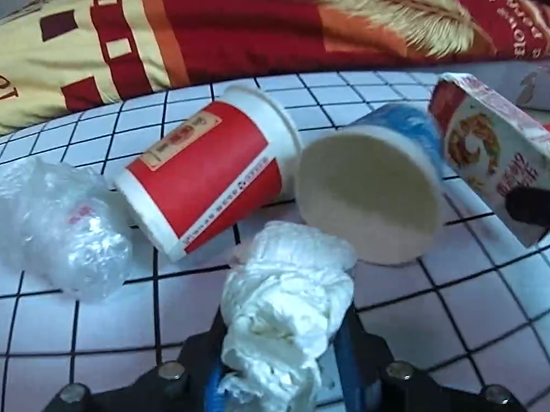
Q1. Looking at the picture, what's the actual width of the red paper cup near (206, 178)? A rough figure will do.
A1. 6 centimeters

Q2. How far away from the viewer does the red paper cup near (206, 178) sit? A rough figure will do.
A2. 14 centimeters

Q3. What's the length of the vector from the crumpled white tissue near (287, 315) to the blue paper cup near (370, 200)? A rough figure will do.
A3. 8 centimeters

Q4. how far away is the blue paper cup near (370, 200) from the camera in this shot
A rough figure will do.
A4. 15 centimeters

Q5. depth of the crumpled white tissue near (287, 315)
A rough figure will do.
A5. 9 centimeters

